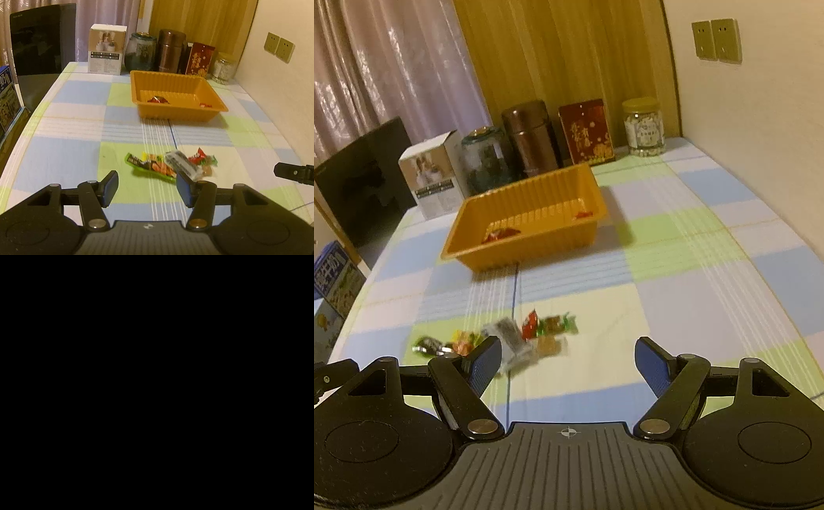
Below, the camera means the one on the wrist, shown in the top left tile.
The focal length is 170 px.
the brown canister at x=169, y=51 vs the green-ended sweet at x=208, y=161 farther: brown canister
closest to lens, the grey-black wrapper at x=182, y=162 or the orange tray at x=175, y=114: grey-black wrapper
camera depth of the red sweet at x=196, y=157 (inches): 14.4
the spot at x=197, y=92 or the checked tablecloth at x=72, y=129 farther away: spot at x=197, y=92
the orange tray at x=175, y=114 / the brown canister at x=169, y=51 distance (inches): 12.7
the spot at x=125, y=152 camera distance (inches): 14.4
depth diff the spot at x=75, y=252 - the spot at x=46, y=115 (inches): -14.0
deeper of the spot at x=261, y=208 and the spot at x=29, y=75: spot at x=29, y=75
